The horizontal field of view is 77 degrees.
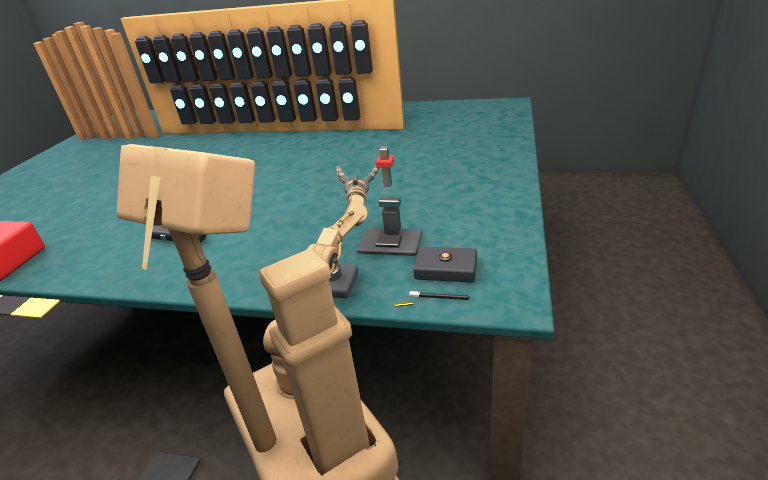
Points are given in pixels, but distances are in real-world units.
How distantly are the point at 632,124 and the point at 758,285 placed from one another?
140.9 centimetres

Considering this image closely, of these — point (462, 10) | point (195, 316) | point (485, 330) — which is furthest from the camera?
point (462, 10)

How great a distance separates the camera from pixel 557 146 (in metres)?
3.482

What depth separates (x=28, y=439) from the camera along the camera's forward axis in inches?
81.63

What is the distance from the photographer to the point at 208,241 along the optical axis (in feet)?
5.791

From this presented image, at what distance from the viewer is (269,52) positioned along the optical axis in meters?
2.409

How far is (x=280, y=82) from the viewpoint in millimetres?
2436

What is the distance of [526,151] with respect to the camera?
212.0cm

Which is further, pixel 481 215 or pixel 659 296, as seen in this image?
pixel 659 296

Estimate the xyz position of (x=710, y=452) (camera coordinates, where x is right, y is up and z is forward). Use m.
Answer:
(1.157, -0.753, 1.724)

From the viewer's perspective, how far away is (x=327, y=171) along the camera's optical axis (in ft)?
7.084

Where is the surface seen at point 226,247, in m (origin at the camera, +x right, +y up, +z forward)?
(-0.556, -0.026, 1.718)

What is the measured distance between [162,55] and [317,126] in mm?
849

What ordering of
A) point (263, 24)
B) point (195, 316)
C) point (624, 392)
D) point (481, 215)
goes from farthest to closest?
point (195, 316), point (263, 24), point (624, 392), point (481, 215)

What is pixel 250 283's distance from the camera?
1.527 metres

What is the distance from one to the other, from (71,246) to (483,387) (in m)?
1.722

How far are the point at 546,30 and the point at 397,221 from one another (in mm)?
2174

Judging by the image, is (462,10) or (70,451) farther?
(462,10)

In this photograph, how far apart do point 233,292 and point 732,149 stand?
265.7cm

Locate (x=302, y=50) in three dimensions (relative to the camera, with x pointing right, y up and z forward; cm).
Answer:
(-38.8, 90.2, 231.6)

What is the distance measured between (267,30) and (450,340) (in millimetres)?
1726

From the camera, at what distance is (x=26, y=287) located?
163.8 centimetres
